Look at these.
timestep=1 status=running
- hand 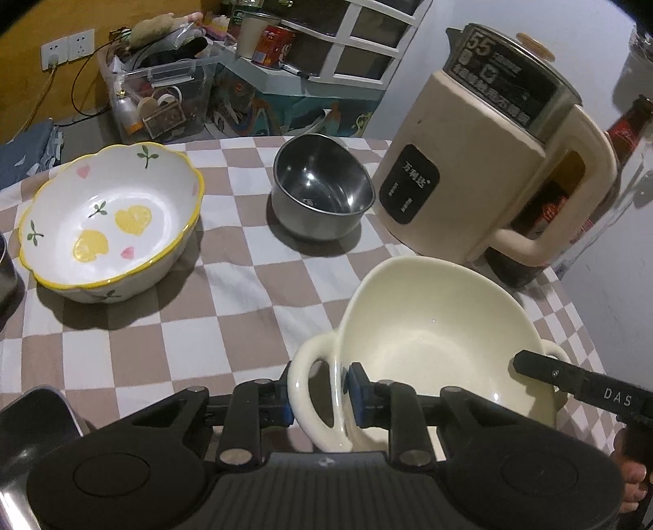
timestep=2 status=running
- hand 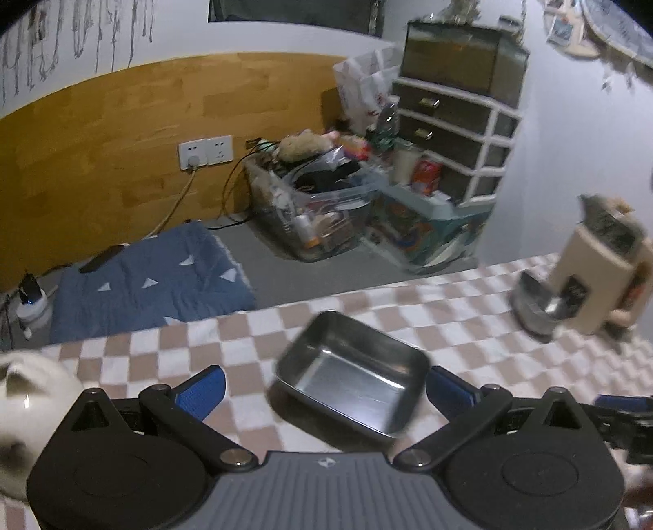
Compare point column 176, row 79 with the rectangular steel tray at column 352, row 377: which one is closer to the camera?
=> the rectangular steel tray at column 352, row 377
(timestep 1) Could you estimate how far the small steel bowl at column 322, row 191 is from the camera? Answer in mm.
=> approx. 271mm
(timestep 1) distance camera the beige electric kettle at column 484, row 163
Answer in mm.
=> approx. 188mm
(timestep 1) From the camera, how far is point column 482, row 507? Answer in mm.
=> approx. 40mm
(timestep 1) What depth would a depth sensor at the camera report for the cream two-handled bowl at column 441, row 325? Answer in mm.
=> approx. 206mm
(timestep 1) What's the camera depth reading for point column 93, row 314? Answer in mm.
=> approx. 157mm
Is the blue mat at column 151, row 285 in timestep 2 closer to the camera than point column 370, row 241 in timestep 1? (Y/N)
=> N
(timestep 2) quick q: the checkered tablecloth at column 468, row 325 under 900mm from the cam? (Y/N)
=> Y
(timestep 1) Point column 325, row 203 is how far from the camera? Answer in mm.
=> approx. 263mm
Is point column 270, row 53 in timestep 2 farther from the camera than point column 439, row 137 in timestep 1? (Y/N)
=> Y
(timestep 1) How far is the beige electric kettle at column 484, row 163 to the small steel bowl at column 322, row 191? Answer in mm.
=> approx. 148mm
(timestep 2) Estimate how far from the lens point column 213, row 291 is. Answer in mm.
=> approx. 584mm
